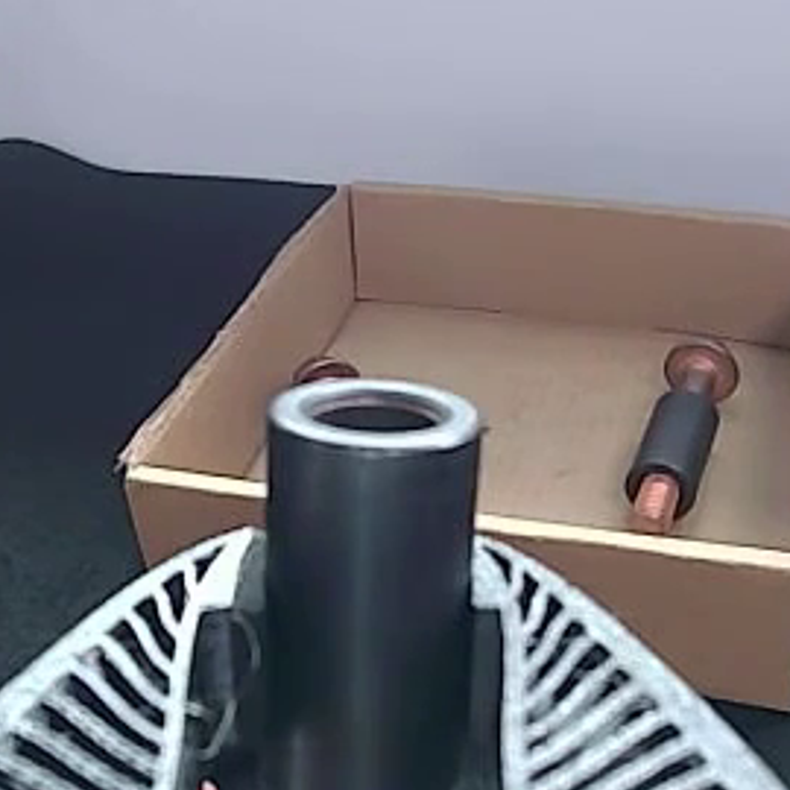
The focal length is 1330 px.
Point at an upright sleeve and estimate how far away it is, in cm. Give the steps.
Position in the image: (373, 639)
Edges: (267, 598), (469, 601)
Apparent size = √((469 − 267)² + (601 − 598)²) = 202 px
True size ≈ 1.8 cm
Depth = focal length × true size / apparent size = 1330 × 1.8 / 202 = 11.9 cm
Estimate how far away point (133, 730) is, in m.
0.10
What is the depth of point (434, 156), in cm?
51.9
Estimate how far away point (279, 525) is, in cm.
11.8
